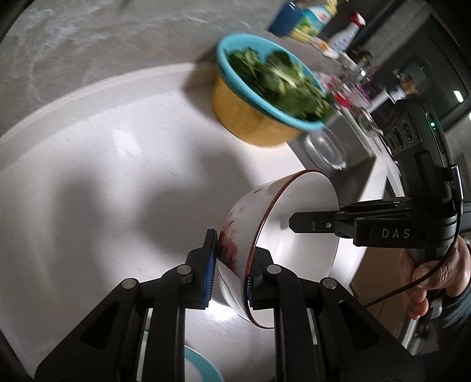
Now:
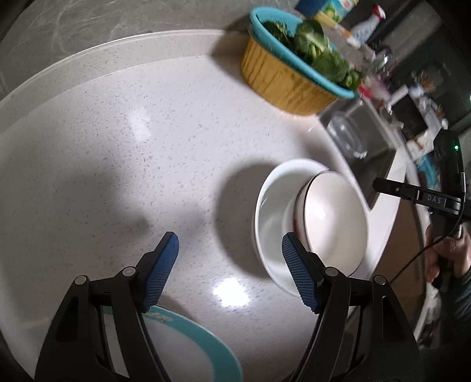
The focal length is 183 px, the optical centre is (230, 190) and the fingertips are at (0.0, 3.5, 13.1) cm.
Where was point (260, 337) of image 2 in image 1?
[240, 350]
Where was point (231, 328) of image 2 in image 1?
[211, 343]
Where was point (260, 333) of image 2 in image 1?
[239, 347]
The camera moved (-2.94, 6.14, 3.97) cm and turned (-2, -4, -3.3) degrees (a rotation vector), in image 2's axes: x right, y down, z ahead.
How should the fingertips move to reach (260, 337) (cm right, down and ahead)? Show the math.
Match in image 1: (240, 350)
Lens distortion: too large to triangulate
Depth: about 20.7 cm
Right of the camera: about 4.6 cm
Down from the camera: about 22.2 cm
Offset = (right, down, depth) - fingertips = (4.6, 22.2, 20.7) - (0.0, 3.5, 13.1) = (4.6, 18.7, 7.6) cm
Between the fingers? no
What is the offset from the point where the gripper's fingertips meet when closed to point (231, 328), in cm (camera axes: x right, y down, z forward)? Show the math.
Match in image 1: (211, 343)
Lens distortion: too large to triangulate
Depth: about 20.0 cm
Right of the camera: about 0.1 cm
Down from the camera: about 19.1 cm
Offset = (right, down, depth) - fingertips = (0.1, 19.1, 20.0) - (0.0, 3.5, 13.1) = (0.1, 15.6, 6.9) cm
Between the fingers? no
